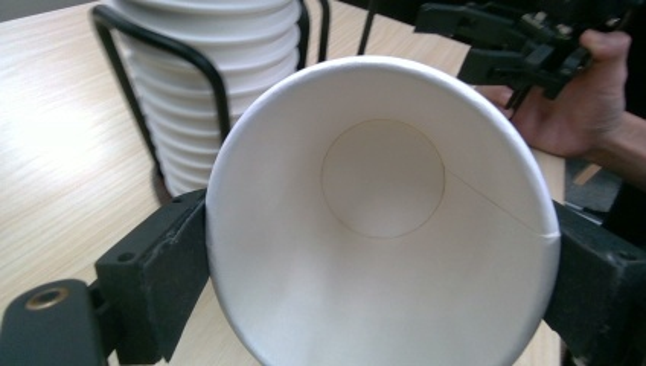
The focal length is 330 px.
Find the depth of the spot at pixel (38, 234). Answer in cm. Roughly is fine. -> 20
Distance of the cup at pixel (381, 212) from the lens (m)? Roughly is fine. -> 0.12
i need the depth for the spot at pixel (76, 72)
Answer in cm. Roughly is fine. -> 33
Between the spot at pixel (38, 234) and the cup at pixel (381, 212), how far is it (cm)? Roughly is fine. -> 21
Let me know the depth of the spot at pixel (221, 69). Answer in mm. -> 144
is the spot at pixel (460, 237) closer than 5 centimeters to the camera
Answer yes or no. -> no
